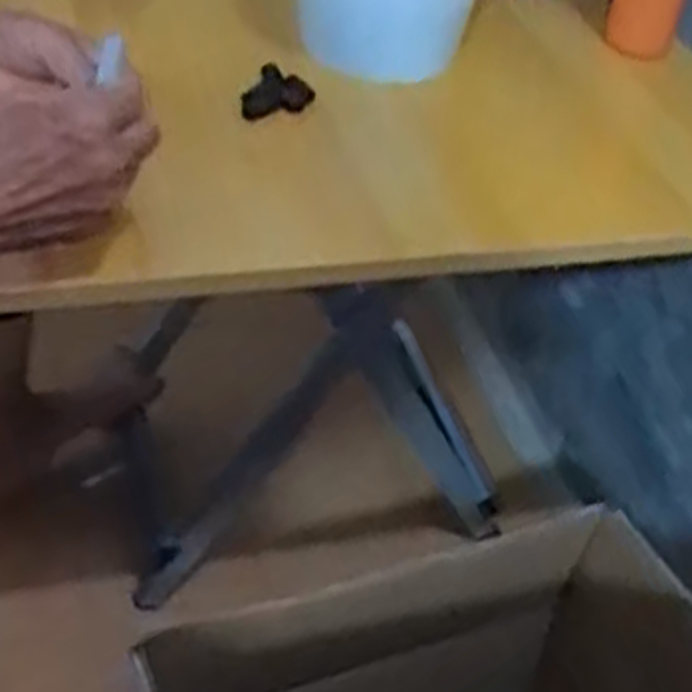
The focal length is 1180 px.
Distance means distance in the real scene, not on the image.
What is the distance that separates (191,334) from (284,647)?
0.496 m

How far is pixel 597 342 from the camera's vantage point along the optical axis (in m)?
1.197

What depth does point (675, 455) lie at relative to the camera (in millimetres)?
1069

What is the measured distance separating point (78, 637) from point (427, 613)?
0.376 meters

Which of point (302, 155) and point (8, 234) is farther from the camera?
point (302, 155)

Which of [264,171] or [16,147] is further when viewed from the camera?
[264,171]

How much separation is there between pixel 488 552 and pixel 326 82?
0.368 metres

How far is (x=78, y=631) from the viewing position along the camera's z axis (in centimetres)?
107.6

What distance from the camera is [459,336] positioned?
1.320m

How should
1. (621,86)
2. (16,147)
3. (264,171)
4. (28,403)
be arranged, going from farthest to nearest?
(28,403) > (621,86) > (264,171) > (16,147)

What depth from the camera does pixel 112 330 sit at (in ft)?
4.187

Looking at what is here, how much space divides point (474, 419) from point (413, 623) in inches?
20.49

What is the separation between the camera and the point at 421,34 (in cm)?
90.2

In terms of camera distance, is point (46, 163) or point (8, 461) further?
point (8, 461)

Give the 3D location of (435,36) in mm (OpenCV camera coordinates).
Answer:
(69, -237, 909)

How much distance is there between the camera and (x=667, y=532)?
3.557 ft

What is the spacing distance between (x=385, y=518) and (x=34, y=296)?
2.241 ft

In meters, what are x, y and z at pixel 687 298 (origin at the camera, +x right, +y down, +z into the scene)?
(0.318, -0.044, 1.090)

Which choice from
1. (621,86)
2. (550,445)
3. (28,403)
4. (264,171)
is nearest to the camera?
(264,171)

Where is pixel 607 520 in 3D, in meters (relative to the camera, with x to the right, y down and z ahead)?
(0.192, 0.128, 0.855)

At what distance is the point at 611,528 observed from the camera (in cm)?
85.6

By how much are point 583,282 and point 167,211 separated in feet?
1.933

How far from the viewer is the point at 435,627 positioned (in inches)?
34.80
